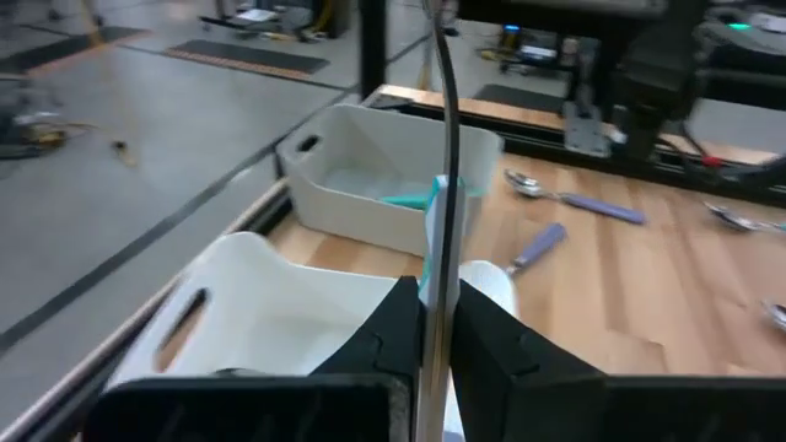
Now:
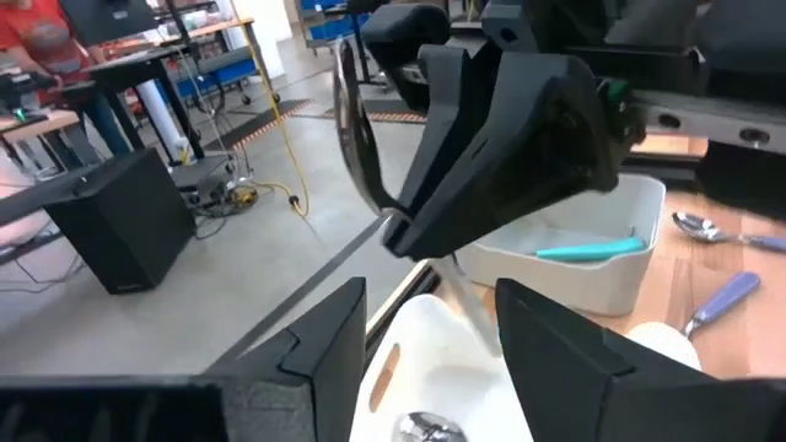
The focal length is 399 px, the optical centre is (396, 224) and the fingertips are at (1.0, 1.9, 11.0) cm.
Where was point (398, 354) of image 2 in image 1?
[204, 300]
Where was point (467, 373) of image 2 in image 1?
[297, 323]
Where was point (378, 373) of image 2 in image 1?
[172, 323]
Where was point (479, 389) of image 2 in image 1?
[308, 340]
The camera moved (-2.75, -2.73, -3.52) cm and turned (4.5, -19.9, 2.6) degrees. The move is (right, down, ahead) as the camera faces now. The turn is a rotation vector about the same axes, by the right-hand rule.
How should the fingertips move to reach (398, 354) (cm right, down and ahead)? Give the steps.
Match in image 1: (204, 300)
Lens distortion: small
With the camera's turn undone = (204, 300) rotated by (-4.5, 19.9, -2.6) degrees = (358, 330)
Shift in x = 358 - 398 = -40 px
Pixels from centre = 358 - 396 = -38 px
Depth = (focal length * move right - pixels from centre * move ahead) / shift = (399 * (-2.75) - (-38) * (-3.52)) / (-40) = (-1097.25 - 133.76) / (-40) = -1231.01 / (-40) = 30.8 cm
Right of the camera = (x - centre x) * depth / focal length = (398 - 396) * 30.8 / 399 = 0.2 cm
Down from the camera = (y - centre y) * depth / focal length = (354 - 224) * 30.8 / 399 = 10.0 cm
Offset = (right, down, depth) - fingertips = (0.2, 10.0, 30.8) - (1.0, 1.9, 11.0) = (-0.8, 8.1, 19.8) cm
Would the fingertips close on that exact spot? no
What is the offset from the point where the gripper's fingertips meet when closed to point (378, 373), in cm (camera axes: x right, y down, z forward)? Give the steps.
Match in image 1: (172, 323)
Lens distortion: small
With the camera's turn undone = (172, 323) rotated by (-4.5, 19.9, -2.6) degrees = (332, 350)
Shift in x = 332 - 378 = -46 px
Pixels from centre = 332 - 396 = -64 px
Depth = (focal length * move right - pixels from centre * move ahead) / shift = (399 * (-2.75) - (-64) * (-3.52)) / (-46) = (-1097.25 - 225.28) / (-46) = -1322.53 / (-46) = 28.8 cm
Right of the camera = (x - centre x) * depth / focal length = (378 - 396) * 28.8 / 399 = -1.3 cm
Down from the camera = (y - centre y) * depth / focal length = (373 - 224) * 28.8 / 399 = 10.8 cm
Offset = (right, down, depth) - fingertips = (-1.3, 10.8, 28.8) - (1.0, 1.9, 11.0) = (-2.3, 8.9, 17.8) cm
Would the fingertips close on that exact spot? no
